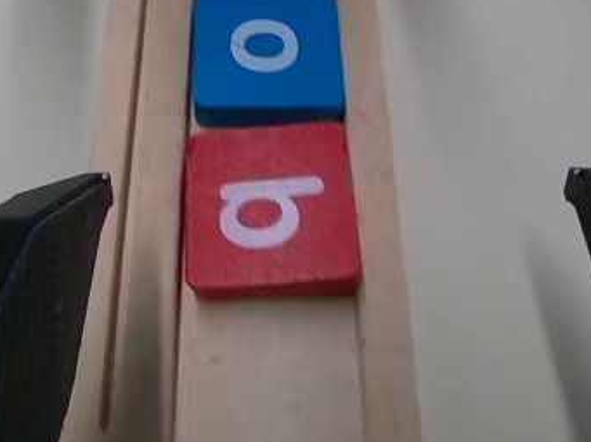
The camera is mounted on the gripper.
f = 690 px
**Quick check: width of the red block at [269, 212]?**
roughly 2.8 cm

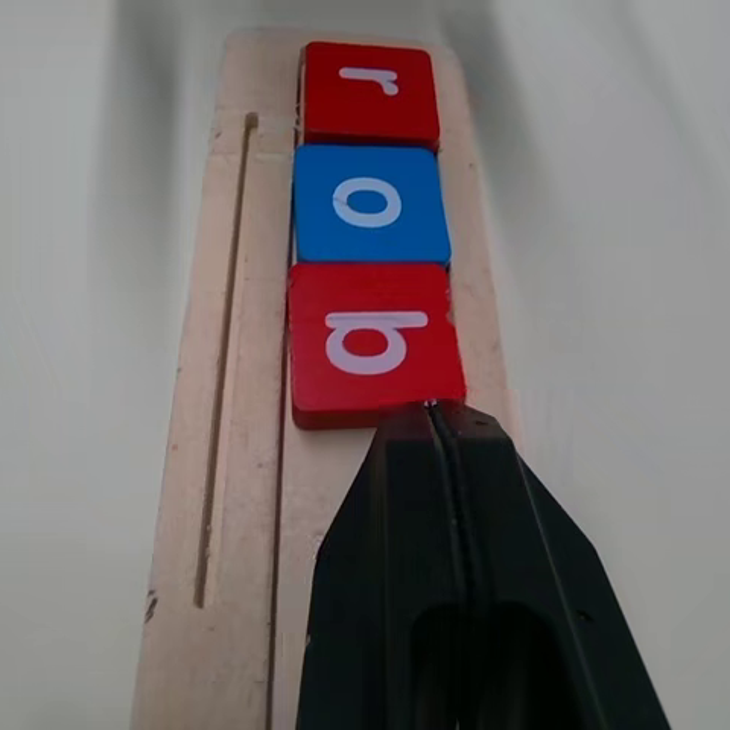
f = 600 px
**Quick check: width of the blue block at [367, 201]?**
roughly 2.7 cm

